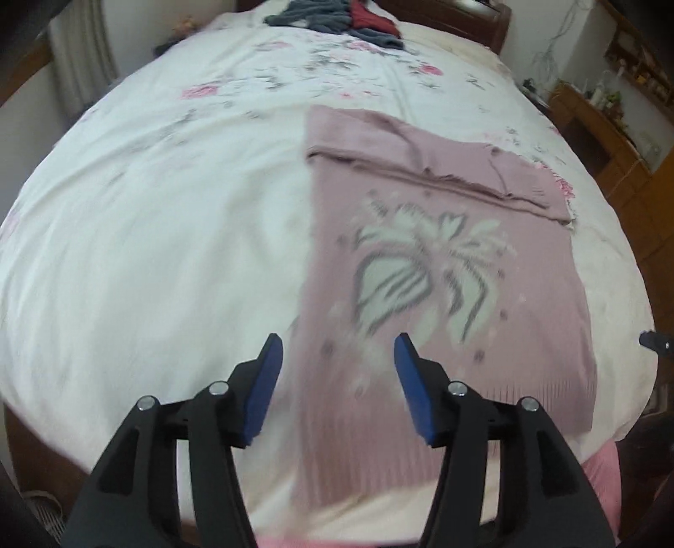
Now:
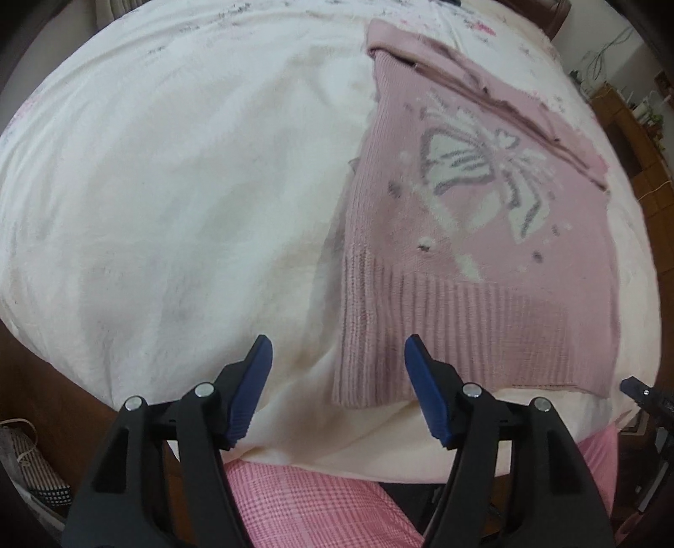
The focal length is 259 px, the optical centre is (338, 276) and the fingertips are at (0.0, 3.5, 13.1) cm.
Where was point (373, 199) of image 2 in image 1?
[308, 368]
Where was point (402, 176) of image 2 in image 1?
[334, 332]
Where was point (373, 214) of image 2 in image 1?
[309, 381]
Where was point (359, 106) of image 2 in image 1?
[295, 252]
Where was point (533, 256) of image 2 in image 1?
[475, 358]
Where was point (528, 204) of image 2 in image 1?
[472, 299]
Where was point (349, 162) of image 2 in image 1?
[288, 328]
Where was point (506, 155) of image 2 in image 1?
[449, 249]
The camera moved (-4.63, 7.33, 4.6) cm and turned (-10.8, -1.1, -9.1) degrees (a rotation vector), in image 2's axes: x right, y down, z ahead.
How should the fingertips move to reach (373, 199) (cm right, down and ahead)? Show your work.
In image 1: (308, 368)
Lens distortion: small
With the camera's turn undone = (308, 368) rotated by (10.8, 1.1, 9.1) degrees = (305, 311)
Shift in y = 311 − 199 = 112 px
Pixels from centre = 311 − 276 = 35 px
Depth = (focal length × move down − pixels from centre × move ahead) / shift = (259 × 7.33 − 35 × 4.6) / 112 = (1898.47 − 161) / 112 = 1737.47 / 112 = 15.5 cm
Right of the camera ≈ 2.2 cm
Down from the camera ≈ -4.8 cm
From the fingertips = (right, down, depth) − fingertips = (2.2, -4.8, 15.5) − (0.0, 3.5, 13.1) = (2.2, -8.3, 2.4) cm
Between the fingers? no
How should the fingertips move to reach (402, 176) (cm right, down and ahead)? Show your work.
In image 1: (334, 332)
Lens distortion: too large to triangulate
Estimated depth ≈ 16.5 cm
Right of the camera ≈ 4.4 cm
Down from the camera ≈ -6.9 cm
From the fingertips = (right, down, depth) − fingertips = (4.4, -6.9, 16.5) − (0.0, 3.5, 13.1) = (4.4, -10.4, 3.4) cm
Between the fingers? no
